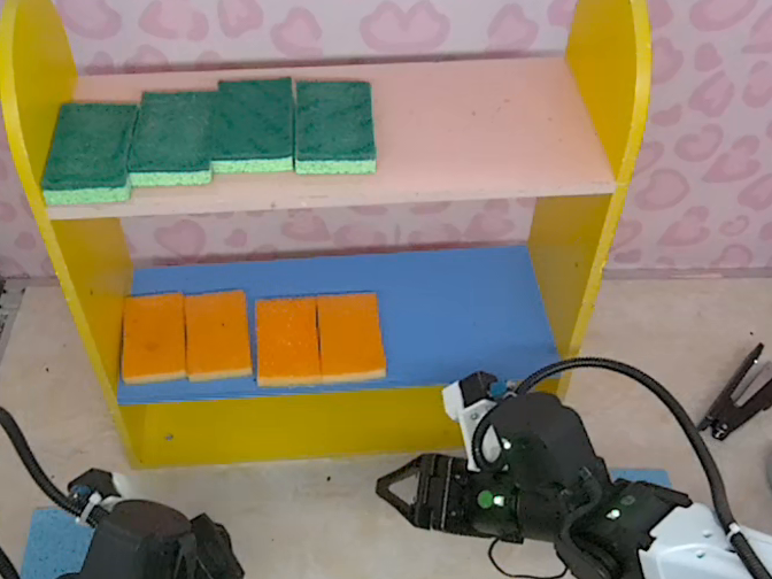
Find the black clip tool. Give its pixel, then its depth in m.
(728, 412), 1.050 m
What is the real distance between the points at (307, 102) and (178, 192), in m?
0.149
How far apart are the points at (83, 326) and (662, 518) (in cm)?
55.2
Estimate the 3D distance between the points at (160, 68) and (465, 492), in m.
0.620
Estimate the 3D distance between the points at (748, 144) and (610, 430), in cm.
41.1
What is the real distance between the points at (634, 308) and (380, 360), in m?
0.461
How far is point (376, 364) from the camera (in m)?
0.935
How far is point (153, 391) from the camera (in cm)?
93.4
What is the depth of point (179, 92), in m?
0.792
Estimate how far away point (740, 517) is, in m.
0.990
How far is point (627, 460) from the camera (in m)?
1.040
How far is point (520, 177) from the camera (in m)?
0.749
